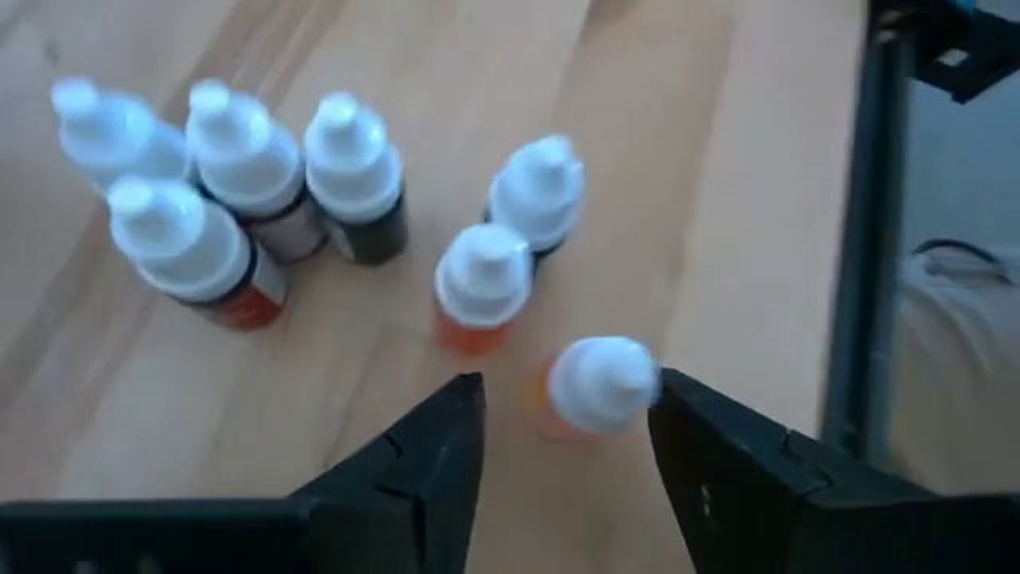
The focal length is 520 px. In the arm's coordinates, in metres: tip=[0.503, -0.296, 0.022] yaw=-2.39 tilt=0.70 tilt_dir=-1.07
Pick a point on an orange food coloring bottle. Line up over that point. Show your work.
Orange food coloring bottle: pixel (598, 388)
Spot straight below the gripper: (561, 383)
Offset right in the image ≈ 0.002 m
Offset up in the image ≈ -0.003 m
Image right, in the arm's axes = (cos(yaw), sin(yaw)) = (cos(-2.39), sin(-2.39)) = (-0.731, -0.683)
Image up, in the arm's axes = (-sin(yaw), cos(yaw)) = (0.683, -0.731)
Move = offset right * image right + offset up * image up = 0.002 * (-0.731, -0.683) + (-0.003) * (0.683, -0.731) = (-0.004, 0.001) m
Target = tip + move = (0.503, -0.296) + (-0.004, 0.001) = (0.499, -0.295) m
Distance to move = sqrt((-0.004)^2 + 0.001^2) = 0.004 m
Lined up to begin with (within 0.02 m)? 0.004 < 0.02, so yes
